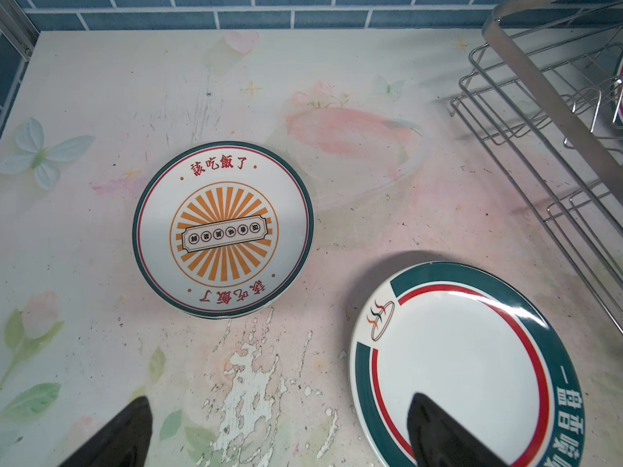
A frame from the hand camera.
Measured only along the gripper's pointing direction, how far away from the fingertips is the sunburst plate near (224, 229) in mm? Answer in a sentence. The remaining forward travel before the fingers are even with the sunburst plate near (224, 229) is 197 mm.
left/right distance from the fingertips to the sunburst plate near (224, 229)
(in mm) Answer in a sentence. The lateral offset of the sunburst plate near (224, 229) from the gripper fingertips is 53 mm to the left.
